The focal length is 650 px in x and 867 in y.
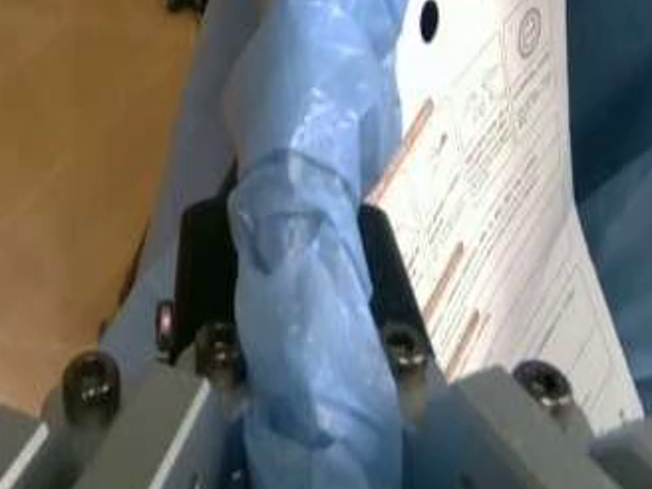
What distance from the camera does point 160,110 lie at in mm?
965

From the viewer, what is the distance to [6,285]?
2.623 feet

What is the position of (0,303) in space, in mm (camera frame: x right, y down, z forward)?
(-423, 60, 791)

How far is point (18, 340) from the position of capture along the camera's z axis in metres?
0.79

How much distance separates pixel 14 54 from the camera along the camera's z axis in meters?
0.89

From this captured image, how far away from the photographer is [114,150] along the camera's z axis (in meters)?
0.91

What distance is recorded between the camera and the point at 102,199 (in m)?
0.89

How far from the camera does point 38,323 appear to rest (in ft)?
2.64

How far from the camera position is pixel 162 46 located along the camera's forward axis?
0.99 m

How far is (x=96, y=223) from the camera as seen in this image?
0.87 m
